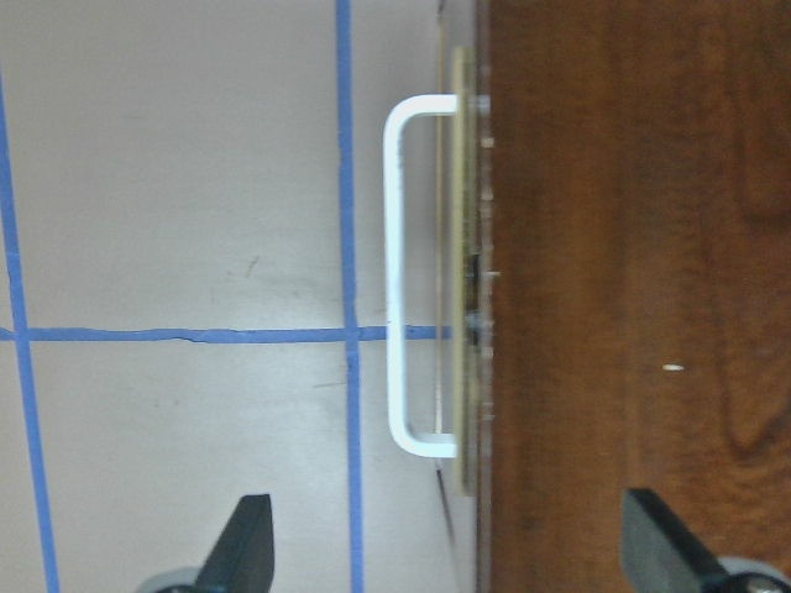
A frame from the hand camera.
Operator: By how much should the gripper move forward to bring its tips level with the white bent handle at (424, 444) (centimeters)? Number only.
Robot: 14.2
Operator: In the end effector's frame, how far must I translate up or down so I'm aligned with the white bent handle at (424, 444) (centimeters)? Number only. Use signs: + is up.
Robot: -3.6
